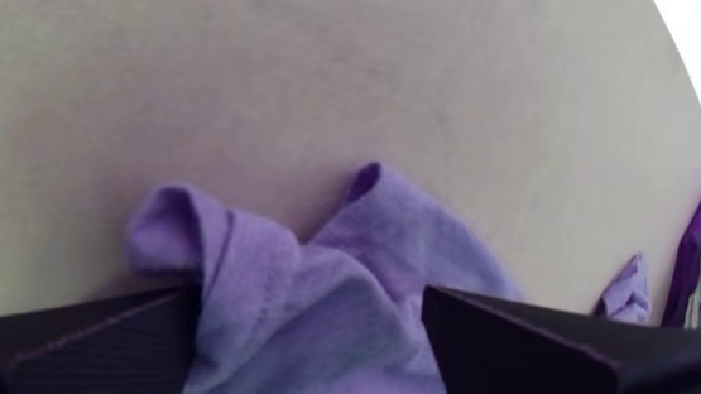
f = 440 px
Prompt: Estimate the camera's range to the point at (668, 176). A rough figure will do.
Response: Depth: 33 cm.

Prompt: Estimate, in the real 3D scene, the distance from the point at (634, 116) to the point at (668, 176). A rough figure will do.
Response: About 14 cm apart.

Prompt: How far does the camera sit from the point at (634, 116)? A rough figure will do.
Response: 25 cm.

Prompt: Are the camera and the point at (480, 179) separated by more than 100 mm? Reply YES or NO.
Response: YES

